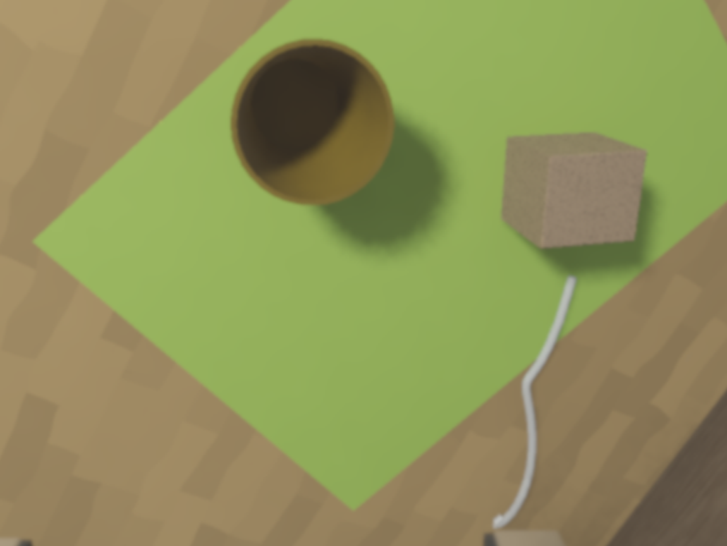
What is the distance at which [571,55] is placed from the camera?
1.461 feet

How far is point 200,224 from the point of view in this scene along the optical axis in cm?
43.2

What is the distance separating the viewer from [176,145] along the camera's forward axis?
412 millimetres

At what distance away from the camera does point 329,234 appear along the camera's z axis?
45.3cm

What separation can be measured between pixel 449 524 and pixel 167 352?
268 mm

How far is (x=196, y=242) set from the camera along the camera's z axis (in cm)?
43.6

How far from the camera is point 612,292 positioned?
0.517 metres

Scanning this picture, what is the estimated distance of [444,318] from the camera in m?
0.494

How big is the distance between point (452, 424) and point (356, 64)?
11.37 inches

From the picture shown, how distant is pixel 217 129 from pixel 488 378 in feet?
0.863

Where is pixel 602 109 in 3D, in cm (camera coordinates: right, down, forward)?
(15.5, -10.7, 46.3)

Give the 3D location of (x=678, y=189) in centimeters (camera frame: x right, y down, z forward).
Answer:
(21.9, -5.8, 49.8)

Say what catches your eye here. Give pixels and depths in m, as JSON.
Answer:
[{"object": "cup", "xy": [311, 121], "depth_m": 0.420}, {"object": "box", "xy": [573, 188], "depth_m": 0.410}]

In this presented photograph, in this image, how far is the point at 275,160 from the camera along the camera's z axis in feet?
1.298
